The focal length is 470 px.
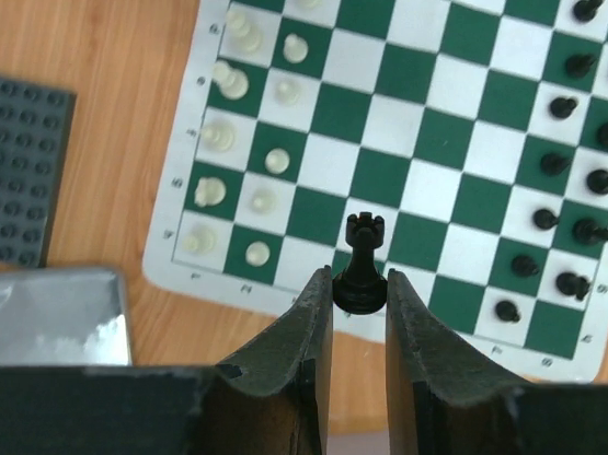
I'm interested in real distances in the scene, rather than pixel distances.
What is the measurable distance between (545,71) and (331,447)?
0.988ft

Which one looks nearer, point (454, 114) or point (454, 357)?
point (454, 357)

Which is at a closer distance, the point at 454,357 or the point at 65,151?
the point at 454,357

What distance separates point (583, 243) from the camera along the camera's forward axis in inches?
12.22

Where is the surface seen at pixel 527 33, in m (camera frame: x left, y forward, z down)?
(-0.154, 0.308, -0.135)

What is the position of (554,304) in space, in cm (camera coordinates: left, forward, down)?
(-17.8, 31.7, 5.5)

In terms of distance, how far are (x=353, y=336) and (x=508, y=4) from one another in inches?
10.09

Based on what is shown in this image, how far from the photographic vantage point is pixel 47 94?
1.126ft

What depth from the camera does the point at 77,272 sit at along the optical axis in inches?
13.93

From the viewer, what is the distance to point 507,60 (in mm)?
311

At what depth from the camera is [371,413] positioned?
34.1 cm

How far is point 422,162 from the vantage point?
323 millimetres

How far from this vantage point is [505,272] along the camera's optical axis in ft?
1.050

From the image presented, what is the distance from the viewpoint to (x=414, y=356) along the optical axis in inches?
3.20

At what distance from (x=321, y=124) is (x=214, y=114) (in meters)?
0.075

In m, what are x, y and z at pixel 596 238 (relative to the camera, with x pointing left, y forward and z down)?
(-0.194, 0.292, 0.008)

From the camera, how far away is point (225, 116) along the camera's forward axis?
0.339 m

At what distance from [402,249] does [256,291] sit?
0.107 m

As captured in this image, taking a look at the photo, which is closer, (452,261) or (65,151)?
(452,261)

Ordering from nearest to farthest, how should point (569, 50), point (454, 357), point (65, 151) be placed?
point (454, 357), point (569, 50), point (65, 151)

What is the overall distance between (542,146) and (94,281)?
1.083 ft

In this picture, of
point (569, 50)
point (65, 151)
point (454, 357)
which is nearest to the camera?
point (454, 357)

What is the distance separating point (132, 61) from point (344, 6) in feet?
0.502
